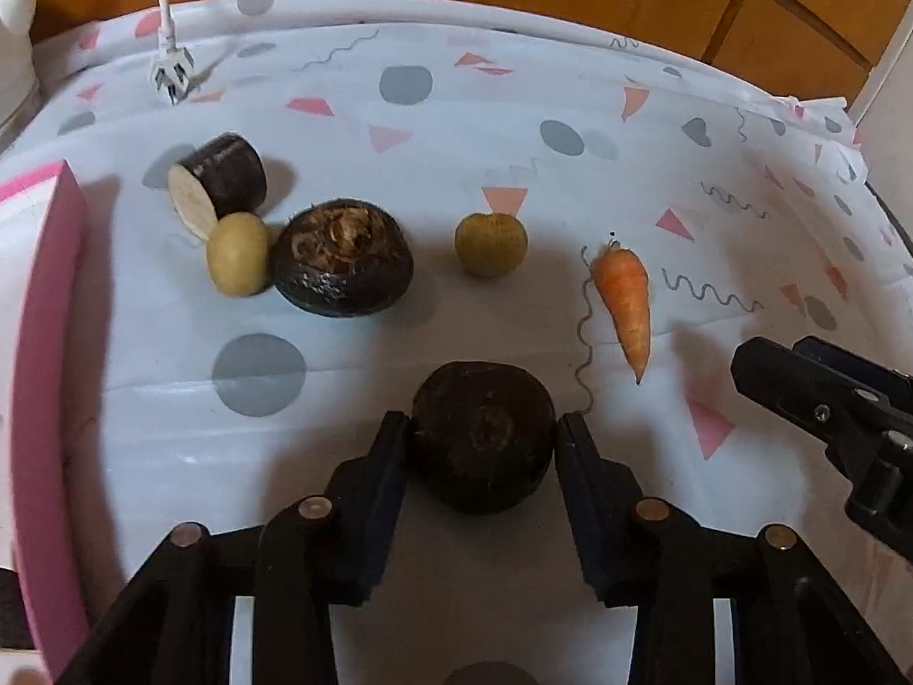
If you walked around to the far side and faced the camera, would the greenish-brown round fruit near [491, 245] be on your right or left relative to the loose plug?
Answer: left
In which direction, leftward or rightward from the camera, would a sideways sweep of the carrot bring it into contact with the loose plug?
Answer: leftward
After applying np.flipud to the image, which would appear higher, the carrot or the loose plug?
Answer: the carrot
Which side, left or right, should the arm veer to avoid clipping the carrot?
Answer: left
